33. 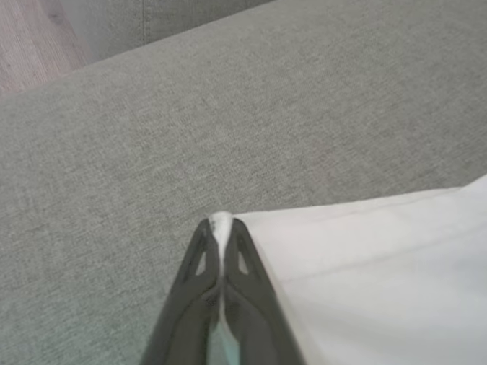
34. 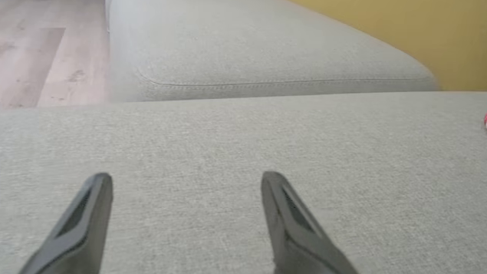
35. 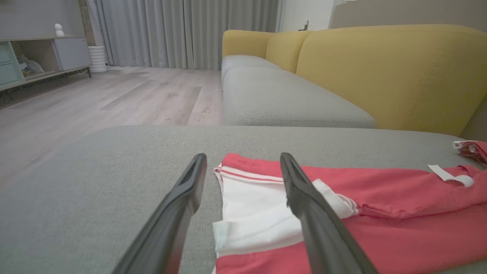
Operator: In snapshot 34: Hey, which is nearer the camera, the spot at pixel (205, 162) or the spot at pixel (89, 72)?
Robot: the spot at pixel (205, 162)
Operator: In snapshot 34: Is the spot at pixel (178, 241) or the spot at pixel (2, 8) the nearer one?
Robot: the spot at pixel (178, 241)
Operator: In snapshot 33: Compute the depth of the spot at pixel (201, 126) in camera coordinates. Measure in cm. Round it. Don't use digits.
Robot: sixteen centimetres
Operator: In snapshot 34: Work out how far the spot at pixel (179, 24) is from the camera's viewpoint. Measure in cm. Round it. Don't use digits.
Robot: seventy-five centimetres
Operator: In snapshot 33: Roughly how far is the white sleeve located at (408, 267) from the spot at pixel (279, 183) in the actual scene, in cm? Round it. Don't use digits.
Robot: six centimetres
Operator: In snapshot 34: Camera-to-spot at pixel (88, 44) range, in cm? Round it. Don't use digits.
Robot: one hundred eighty-four centimetres
